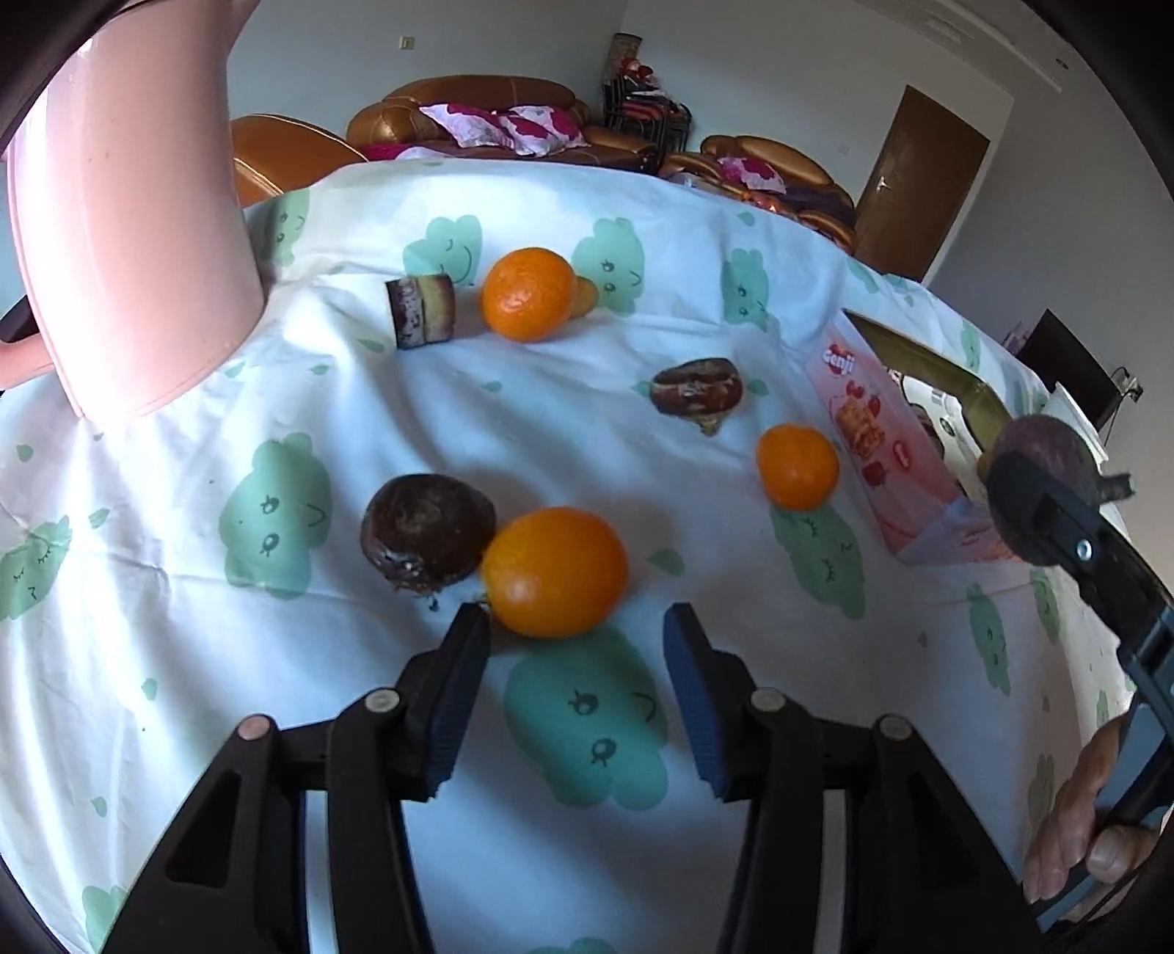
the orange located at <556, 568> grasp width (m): 0.04
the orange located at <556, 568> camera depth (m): 0.11
